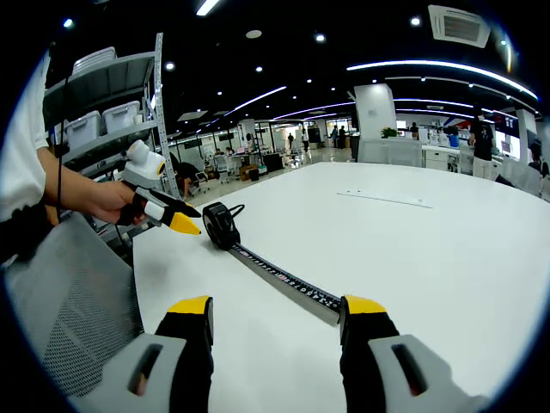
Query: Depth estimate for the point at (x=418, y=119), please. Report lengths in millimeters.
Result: The depth is 4408 mm.
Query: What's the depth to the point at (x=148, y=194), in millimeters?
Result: Maybe 243 mm.
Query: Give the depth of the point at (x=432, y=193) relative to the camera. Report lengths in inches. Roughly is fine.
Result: Its depth is about 16 in.
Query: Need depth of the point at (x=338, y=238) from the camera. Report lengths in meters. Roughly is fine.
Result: The camera is 0.31 m from the point at (x=338, y=238).
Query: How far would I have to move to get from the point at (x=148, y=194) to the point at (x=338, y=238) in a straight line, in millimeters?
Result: Straight line: 338 mm.
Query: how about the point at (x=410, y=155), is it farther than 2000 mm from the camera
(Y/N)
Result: N
